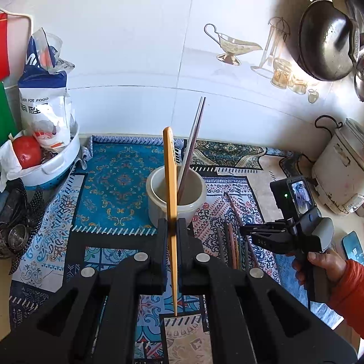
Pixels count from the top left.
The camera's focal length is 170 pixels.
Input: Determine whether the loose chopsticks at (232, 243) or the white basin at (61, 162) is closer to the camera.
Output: the white basin
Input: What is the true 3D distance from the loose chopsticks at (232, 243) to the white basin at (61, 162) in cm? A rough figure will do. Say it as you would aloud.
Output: thirty-five centimetres
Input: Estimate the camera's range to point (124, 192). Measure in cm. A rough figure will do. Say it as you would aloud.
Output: thirty-five centimetres
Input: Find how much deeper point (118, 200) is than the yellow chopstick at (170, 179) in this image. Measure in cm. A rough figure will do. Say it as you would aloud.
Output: twenty-three centimetres
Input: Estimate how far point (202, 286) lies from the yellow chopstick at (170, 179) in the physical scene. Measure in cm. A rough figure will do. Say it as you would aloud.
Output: seven centimetres
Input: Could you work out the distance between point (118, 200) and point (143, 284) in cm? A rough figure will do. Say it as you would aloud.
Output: twenty-nine centimetres
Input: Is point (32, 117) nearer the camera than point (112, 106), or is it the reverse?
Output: point (32, 117)
